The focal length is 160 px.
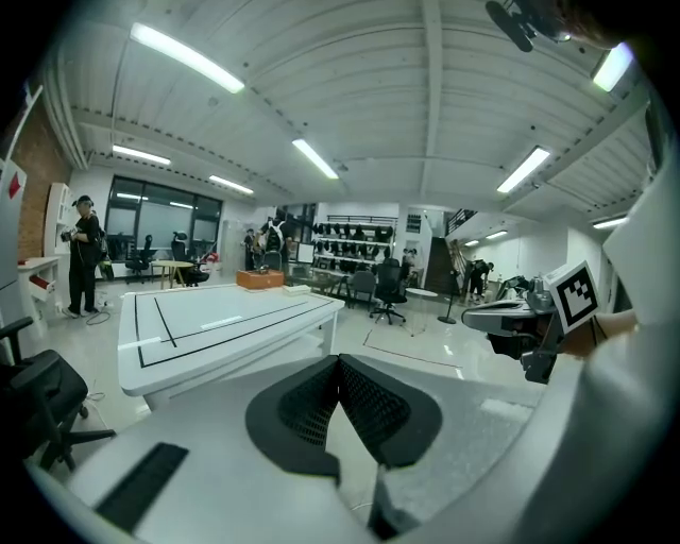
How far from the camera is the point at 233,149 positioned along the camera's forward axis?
2.252 m

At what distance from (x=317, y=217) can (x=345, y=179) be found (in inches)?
90.27

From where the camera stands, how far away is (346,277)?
3.450 m

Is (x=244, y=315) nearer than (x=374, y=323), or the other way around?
(x=244, y=315)

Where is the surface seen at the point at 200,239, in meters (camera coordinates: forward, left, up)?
(3.955, 4.231, 1.057)

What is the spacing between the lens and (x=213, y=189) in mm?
3760

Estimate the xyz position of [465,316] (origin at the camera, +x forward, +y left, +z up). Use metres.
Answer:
(0.195, -0.186, -0.062)

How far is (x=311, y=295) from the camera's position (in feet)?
2.710

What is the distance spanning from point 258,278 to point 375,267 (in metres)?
2.905

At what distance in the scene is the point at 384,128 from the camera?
1.716m

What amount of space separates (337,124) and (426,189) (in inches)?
99.64

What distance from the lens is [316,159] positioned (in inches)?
86.20

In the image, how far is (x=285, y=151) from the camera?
8.117 feet

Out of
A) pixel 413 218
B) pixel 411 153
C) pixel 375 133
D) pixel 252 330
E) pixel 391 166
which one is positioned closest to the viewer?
pixel 252 330

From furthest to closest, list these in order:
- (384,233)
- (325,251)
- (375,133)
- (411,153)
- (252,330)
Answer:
(325,251) > (384,233) > (411,153) > (375,133) > (252,330)

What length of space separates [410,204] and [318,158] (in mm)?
2474

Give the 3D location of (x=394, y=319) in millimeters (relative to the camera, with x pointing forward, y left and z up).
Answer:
(2890, -1060, -860)

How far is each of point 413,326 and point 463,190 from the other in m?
3.156

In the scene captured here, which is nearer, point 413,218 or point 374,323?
point 374,323

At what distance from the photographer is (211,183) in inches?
141.05

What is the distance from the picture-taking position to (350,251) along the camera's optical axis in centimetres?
363.4

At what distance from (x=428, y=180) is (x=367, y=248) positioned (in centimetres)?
198.5

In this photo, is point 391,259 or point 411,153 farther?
point 391,259
